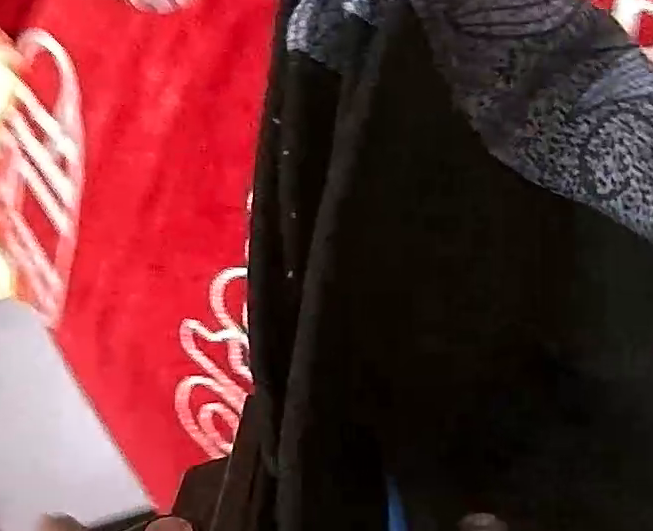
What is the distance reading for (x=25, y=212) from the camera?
49.7 centimetres

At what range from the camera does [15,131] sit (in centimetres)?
51.5

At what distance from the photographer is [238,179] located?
0.31 meters

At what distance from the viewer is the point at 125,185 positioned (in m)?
0.38

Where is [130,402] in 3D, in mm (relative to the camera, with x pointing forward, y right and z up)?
(383, -128, -90)

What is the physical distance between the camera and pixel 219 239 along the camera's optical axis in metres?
0.32

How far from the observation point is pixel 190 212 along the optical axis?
331mm

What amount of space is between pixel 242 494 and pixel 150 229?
28.8cm

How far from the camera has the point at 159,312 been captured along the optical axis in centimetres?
35.3

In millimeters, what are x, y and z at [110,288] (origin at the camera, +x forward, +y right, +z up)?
(392, -143, -16)

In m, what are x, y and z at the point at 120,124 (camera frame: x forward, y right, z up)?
(0.385, -0.136, 0.093)

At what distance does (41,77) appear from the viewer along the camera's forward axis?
0.48m

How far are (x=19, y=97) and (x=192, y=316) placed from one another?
33.7cm

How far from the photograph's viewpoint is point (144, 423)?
1.223 ft

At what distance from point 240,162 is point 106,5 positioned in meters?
0.22
